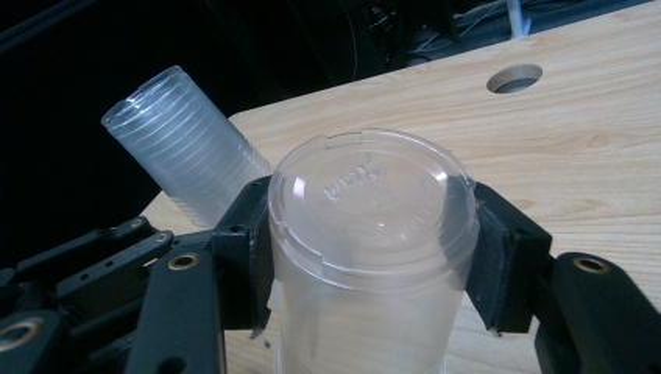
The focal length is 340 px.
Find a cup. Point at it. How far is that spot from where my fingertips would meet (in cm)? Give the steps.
Where the fingertips would meet: pixel (356, 206), depth ≈ 11.2 cm
Cup: pixel (373, 218), depth ≈ 8.2 cm
Forward = object depth - fingertip depth = 8.2 - 11.2 = -3.0 cm
Right of the fingertips ≈ 0.2 cm
Down from the fingertips ≈ 0.1 cm
Distance = √(forward² + right² + down²) = √((-3.0)² + 0.2² + 0.1²) = 3.0 cm
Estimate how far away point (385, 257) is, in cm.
7.5
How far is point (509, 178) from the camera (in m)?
0.255
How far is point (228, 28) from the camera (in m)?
1.415
